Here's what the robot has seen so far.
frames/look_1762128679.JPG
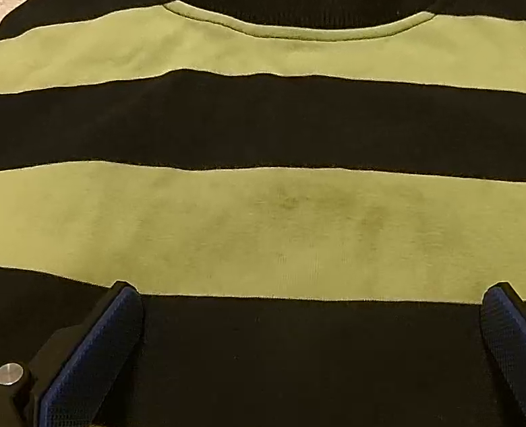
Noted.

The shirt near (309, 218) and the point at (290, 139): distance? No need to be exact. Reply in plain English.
The distance of the shirt near (309, 218) from the point at (290, 139) is about 3 cm.
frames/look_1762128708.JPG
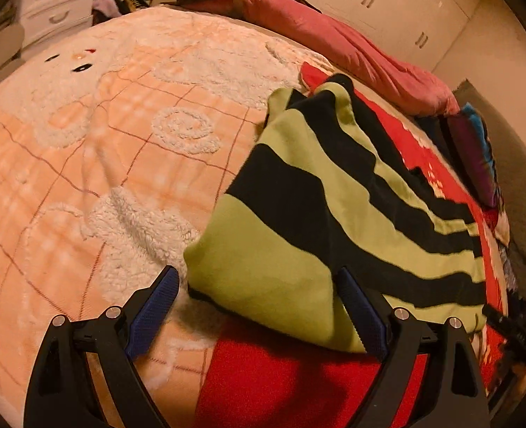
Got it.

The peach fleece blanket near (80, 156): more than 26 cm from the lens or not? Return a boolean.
False
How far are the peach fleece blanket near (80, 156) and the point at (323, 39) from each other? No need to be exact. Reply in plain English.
In the real scene, the peach fleece blanket near (80, 156) and the point at (323, 39) are separated by 76 cm, point to point.
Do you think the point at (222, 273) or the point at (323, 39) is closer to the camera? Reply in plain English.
The nearer to the camera, of the point at (222, 273) and the point at (323, 39), is the point at (222, 273).
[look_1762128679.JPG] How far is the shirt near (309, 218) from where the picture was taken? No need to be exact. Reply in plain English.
The z-distance from the camera to the shirt near (309, 218) is 12 cm.
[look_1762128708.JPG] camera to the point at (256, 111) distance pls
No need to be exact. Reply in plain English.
Looking through the camera, the point at (256, 111) is about 23 cm away.
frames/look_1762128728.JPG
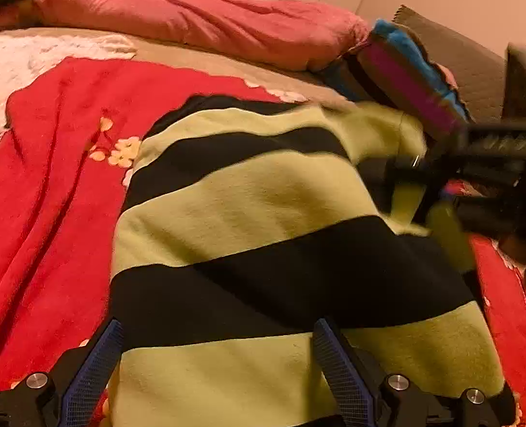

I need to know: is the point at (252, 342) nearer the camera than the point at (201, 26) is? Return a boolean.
True
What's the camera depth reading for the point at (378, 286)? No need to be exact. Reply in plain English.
The point at (378, 286) lies at roughly 11 cm from the camera.
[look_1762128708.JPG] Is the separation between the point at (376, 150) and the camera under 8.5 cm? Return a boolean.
False
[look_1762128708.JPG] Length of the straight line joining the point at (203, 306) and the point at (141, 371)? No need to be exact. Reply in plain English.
A string stretched from the point at (203, 306) to the point at (141, 371) would measure 5 cm.
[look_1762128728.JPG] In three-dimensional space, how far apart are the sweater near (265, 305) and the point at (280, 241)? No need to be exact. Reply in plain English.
In the real scene, the sweater near (265, 305) and the point at (280, 241) are separated by 3 cm, point to point.
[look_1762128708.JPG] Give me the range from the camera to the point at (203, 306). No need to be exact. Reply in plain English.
Measured from the camera, the point at (203, 306) is 11 cm away.
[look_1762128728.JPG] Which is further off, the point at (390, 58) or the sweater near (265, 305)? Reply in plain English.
Of the point at (390, 58) and the sweater near (265, 305), the camera is farther from the point at (390, 58).
